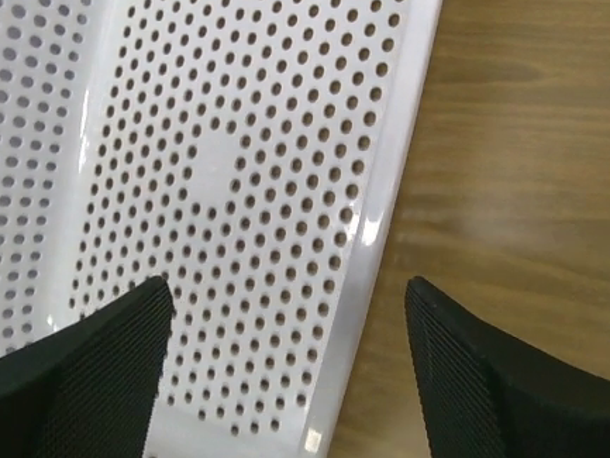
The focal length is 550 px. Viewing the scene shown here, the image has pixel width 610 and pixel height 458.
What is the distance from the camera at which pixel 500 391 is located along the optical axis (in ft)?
0.253

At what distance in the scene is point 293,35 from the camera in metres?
0.280

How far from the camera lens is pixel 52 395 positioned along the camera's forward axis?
0.082 metres

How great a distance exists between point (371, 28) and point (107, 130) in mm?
170

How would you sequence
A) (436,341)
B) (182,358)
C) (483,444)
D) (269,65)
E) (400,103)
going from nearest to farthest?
(483,444) < (436,341) < (400,103) < (269,65) < (182,358)

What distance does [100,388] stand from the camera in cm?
9.9

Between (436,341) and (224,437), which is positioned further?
(224,437)

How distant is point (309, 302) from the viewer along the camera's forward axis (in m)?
0.277

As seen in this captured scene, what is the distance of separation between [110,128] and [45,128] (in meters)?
0.036

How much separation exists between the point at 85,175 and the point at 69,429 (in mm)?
274

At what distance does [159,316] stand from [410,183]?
0.158m

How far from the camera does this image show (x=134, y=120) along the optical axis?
12.73 inches

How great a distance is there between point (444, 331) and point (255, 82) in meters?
0.215

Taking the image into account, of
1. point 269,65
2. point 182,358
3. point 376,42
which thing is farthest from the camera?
point 182,358

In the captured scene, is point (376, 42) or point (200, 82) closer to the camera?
point (376, 42)

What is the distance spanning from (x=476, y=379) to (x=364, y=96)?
0.650ft

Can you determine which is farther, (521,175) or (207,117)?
(207,117)

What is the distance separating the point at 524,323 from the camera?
24.2 cm

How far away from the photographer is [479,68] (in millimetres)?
250

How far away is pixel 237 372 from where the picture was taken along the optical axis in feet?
0.966

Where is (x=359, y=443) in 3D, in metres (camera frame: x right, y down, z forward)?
(0.027, 0.106, 0.273)

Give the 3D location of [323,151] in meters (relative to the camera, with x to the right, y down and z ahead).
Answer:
(0.009, -0.039, 0.274)

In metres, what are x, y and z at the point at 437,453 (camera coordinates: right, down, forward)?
(0.028, 0.047, 0.115)
